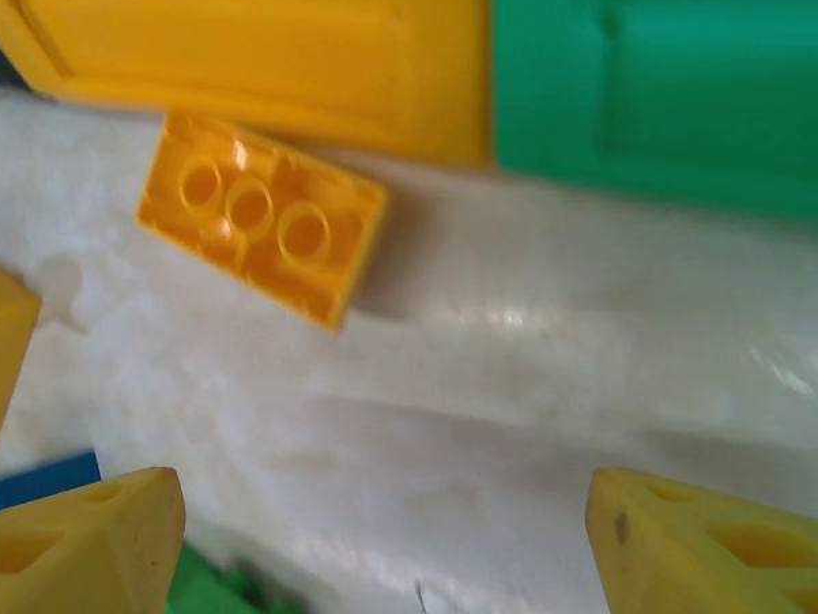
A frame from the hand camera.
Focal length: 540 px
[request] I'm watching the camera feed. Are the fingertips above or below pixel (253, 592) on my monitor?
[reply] above
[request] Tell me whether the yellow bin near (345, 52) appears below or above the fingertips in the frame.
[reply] above
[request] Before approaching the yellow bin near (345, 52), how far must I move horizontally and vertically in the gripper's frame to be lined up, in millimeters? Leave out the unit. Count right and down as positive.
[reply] [-7, -70]
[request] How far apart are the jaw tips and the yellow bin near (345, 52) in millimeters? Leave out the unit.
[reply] 76
